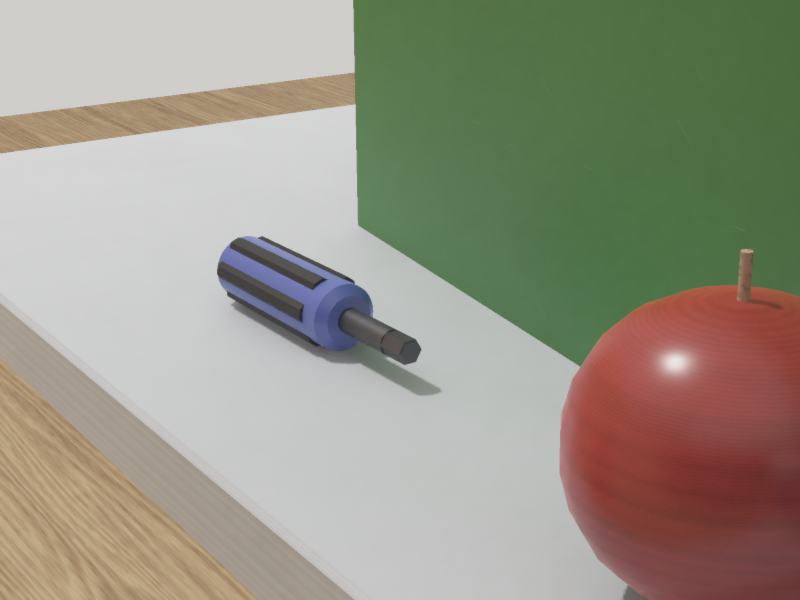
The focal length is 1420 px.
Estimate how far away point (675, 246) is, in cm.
37.7
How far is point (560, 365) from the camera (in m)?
0.433
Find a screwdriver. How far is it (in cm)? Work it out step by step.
Pixel: (307, 298)
Edge pixels: (302, 337), (338, 272)
Span in the image = √((338 − 302)² + (337 − 272)²) = 74 px
Real span ≈ 2.3 cm
Depth = focal length × real span / span in the image = 1420 × 2.3 / 74 = 44.1 cm
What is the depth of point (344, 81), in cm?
530.4
